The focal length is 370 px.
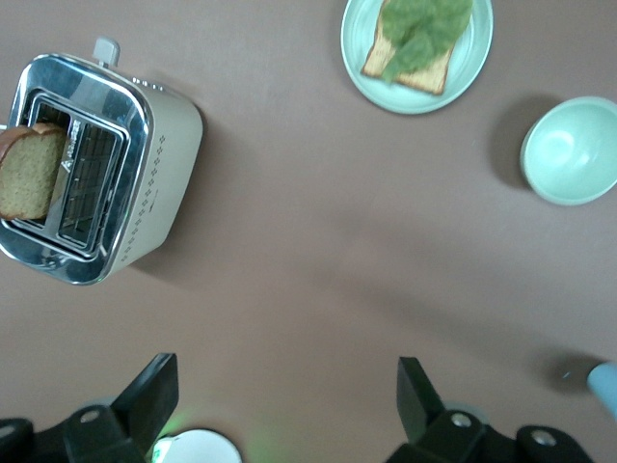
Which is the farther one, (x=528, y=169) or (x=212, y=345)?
(x=212, y=345)

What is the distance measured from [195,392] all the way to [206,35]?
595 millimetres

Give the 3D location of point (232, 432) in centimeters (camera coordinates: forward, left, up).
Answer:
(69.4, 14.7, -36.8)

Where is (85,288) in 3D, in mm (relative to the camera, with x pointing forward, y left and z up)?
(641, 391, -92)

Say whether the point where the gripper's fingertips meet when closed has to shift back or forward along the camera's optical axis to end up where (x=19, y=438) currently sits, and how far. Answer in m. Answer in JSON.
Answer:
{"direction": "back", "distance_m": 0.069}

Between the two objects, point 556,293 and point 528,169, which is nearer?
point 528,169

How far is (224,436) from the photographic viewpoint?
27.45 inches

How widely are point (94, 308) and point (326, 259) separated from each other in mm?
415

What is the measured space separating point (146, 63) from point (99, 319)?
43.7 centimetres

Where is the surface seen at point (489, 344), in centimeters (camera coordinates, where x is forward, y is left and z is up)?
(62.0, -29.7, -18.2)

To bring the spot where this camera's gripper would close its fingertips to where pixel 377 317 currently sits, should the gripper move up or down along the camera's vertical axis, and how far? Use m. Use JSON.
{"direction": "down", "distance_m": 0.074}

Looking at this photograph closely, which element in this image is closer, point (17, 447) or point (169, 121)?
point (17, 447)

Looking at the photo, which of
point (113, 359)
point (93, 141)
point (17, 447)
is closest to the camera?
point (17, 447)

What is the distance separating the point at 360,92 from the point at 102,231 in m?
0.39

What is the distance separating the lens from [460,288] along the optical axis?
1.970 ft

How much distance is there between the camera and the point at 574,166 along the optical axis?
1.734 feet

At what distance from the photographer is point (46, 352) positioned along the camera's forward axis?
0.68 metres

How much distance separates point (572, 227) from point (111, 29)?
29.43 inches

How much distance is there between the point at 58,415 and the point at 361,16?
87.2cm

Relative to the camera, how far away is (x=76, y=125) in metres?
0.40

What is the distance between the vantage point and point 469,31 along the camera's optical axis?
50.2cm

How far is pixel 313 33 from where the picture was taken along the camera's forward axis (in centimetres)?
52.5

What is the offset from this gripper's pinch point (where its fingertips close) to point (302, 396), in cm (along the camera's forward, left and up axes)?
(50.2, 0.6, -22.6)

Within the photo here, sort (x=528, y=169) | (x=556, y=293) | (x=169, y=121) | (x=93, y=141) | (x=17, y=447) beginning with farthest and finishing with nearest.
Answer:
(x=556, y=293)
(x=528, y=169)
(x=169, y=121)
(x=93, y=141)
(x=17, y=447)

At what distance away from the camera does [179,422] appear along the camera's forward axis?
0.70 metres

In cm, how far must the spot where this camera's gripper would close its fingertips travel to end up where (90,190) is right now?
38.4

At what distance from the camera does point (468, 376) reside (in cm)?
63.6
